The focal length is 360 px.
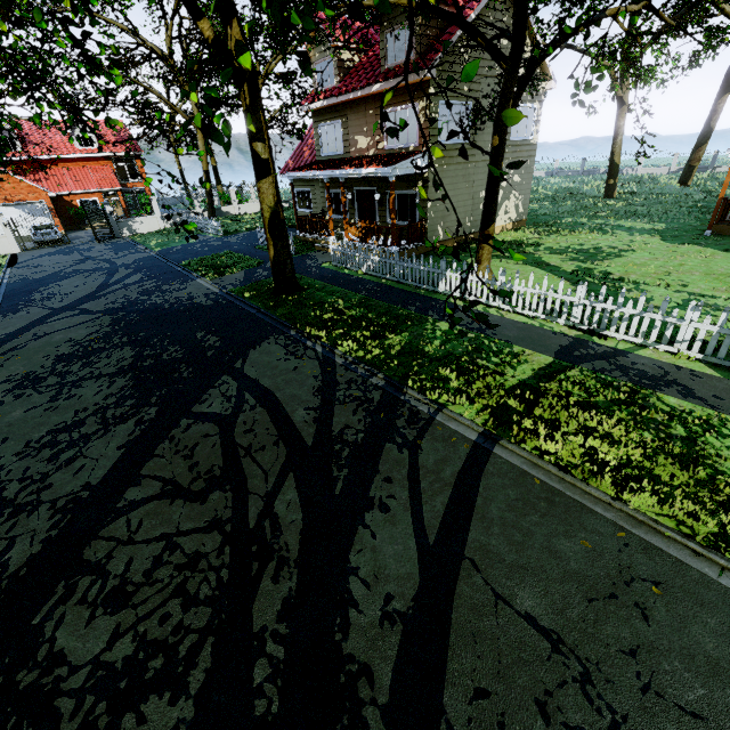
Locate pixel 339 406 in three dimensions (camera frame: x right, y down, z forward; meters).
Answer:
(-0.47, 0.77, 6.72)

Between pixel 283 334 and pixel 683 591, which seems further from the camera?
pixel 283 334

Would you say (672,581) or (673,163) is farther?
(673,163)

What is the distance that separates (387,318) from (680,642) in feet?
26.5

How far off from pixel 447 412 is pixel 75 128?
154 feet

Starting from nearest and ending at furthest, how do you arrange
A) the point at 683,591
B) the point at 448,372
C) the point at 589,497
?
the point at 683,591 < the point at 589,497 < the point at 448,372

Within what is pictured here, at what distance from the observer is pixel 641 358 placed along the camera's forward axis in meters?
7.24

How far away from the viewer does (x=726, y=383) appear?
249 inches

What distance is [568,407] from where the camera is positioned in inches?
239

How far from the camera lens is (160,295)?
1377 cm

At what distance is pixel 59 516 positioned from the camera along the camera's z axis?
4.93 meters

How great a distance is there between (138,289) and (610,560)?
1690 cm

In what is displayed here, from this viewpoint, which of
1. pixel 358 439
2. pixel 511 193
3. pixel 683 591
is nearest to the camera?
pixel 683 591

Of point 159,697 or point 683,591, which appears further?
point 683,591

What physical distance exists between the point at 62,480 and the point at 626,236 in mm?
20803

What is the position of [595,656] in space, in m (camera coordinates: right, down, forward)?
(2.02, 2.54, 3.19)

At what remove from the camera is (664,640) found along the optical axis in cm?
325

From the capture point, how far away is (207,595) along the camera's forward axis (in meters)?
3.86

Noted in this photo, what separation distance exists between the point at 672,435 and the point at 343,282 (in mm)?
10336

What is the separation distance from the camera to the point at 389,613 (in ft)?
11.8

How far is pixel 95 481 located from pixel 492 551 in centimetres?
563

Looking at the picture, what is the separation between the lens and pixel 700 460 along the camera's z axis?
16.2ft

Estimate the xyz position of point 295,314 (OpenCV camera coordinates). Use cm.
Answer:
(-203, -149, 1073)
